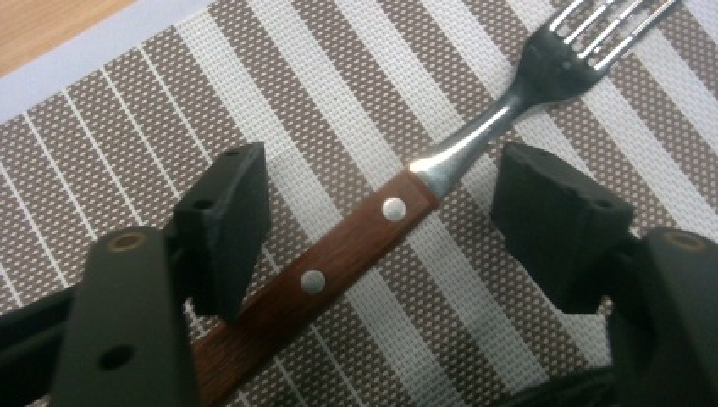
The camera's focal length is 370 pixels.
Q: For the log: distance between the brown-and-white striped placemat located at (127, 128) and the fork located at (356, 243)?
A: 0.075 metres.
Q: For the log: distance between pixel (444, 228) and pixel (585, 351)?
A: 0.051 metres.
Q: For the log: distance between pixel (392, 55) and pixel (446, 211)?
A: 0.050 metres.
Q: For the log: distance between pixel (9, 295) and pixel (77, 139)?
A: 0.046 metres.
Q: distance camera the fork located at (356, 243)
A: 0.099 metres.
